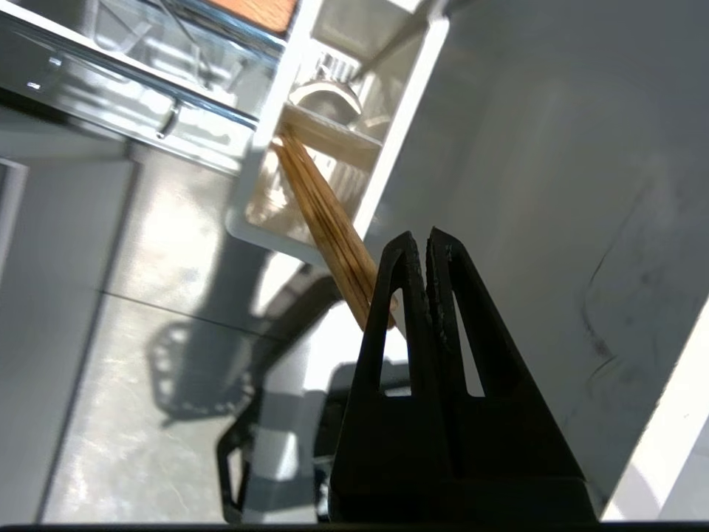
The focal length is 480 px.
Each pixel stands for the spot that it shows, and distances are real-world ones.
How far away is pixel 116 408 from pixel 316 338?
0.488m

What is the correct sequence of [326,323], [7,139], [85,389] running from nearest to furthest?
[7,139]
[326,323]
[85,389]

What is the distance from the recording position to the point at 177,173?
0.821 metres

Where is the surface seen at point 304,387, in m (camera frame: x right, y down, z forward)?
(-0.070, 0.172, 0.677)

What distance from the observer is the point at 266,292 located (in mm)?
899

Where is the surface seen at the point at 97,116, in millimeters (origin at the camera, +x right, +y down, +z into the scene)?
(-336, -196, 646)

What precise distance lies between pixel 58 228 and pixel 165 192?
11.00 inches

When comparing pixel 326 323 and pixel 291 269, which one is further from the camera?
pixel 291 269

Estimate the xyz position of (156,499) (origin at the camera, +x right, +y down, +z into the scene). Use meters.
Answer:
(-0.401, 0.474, 0.982)

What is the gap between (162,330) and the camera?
883 millimetres

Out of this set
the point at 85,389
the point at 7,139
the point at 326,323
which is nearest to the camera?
the point at 7,139

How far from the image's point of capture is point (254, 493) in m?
0.710

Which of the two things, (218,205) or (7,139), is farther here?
(218,205)

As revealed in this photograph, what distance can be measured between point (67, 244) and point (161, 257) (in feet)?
0.830

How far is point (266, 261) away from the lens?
88.1cm

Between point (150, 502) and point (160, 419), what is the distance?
198 mm

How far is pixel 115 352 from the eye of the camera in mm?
875

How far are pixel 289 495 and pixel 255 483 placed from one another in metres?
0.055

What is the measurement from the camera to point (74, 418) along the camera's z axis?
88.8 cm

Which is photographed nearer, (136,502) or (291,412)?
(291,412)

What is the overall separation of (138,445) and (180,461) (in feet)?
0.289

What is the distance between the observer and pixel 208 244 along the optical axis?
85.4cm

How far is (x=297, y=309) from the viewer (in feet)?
3.016
